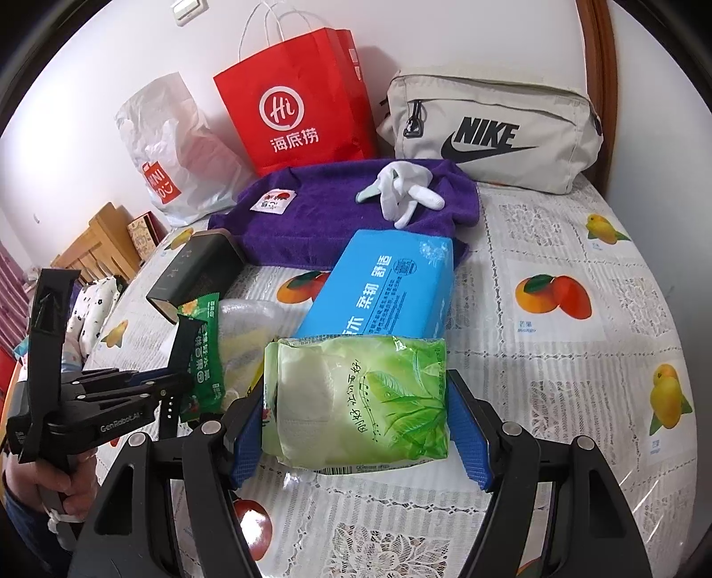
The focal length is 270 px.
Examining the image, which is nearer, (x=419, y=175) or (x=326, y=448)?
(x=326, y=448)

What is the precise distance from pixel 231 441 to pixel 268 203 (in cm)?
42.6

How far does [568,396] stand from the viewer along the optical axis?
0.506 ft

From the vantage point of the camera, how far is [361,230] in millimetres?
237

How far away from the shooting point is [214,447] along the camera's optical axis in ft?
0.21

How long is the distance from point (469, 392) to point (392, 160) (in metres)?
0.38

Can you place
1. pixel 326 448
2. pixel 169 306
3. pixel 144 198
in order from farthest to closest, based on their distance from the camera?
pixel 144 198 > pixel 169 306 > pixel 326 448

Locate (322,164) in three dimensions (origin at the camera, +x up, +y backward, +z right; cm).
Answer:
(23.6, -42.3, -6.7)

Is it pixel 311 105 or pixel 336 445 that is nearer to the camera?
pixel 336 445

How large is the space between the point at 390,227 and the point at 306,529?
311mm

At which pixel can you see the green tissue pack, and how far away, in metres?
[356,400], 0.096 metres

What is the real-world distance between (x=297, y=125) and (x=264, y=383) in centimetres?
43.4

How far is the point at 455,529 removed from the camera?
0.12 meters

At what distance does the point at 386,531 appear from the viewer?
13.0 centimetres

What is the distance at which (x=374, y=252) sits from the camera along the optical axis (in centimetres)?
21.1

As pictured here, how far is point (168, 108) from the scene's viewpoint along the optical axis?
0.30m

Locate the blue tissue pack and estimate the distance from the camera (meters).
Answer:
(382, 289), 0.183 meters

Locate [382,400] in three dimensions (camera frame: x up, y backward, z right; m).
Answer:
(-0.036, -0.097, 0.007)

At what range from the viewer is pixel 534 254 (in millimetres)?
247
